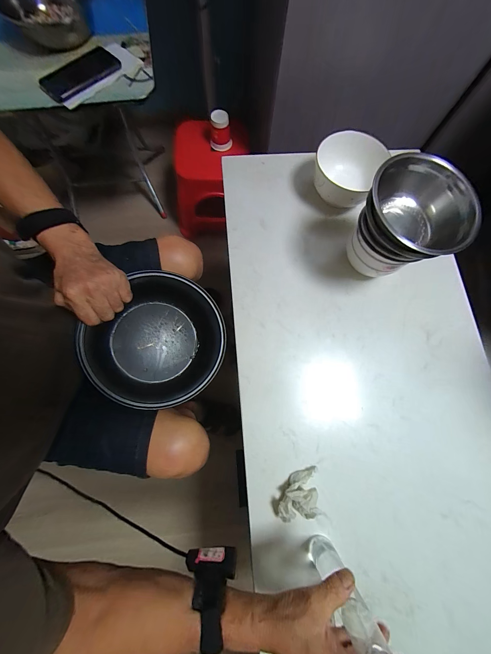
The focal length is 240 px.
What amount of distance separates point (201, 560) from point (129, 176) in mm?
1171

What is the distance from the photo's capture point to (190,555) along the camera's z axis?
35.0cm

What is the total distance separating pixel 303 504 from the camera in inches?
14.67

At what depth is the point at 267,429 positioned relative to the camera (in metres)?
0.434

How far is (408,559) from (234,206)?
720mm

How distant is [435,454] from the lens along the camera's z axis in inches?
17.00

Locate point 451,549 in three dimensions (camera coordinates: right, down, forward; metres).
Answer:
(0.334, 0.361, 0.392)

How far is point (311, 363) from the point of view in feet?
1.508

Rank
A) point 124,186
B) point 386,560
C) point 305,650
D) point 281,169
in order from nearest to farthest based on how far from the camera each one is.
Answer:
1. point 305,650
2. point 386,560
3. point 281,169
4. point 124,186

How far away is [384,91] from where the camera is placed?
0.722m

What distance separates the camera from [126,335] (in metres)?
0.438

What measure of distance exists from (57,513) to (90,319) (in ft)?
2.668

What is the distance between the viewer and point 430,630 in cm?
37.2

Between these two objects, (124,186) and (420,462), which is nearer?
(420,462)

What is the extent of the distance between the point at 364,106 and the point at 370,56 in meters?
0.190

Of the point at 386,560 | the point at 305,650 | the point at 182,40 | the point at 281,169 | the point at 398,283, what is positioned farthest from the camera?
the point at 182,40

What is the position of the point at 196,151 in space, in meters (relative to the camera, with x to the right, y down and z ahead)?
(-0.159, -0.567, 0.779)

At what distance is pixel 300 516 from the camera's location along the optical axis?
0.404 metres

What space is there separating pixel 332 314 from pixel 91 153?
1.043 meters

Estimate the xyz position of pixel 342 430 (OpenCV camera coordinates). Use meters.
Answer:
(0.177, 0.189, 0.441)

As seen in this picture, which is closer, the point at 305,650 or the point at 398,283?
the point at 305,650

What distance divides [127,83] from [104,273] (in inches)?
19.04

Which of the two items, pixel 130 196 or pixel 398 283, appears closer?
pixel 398 283
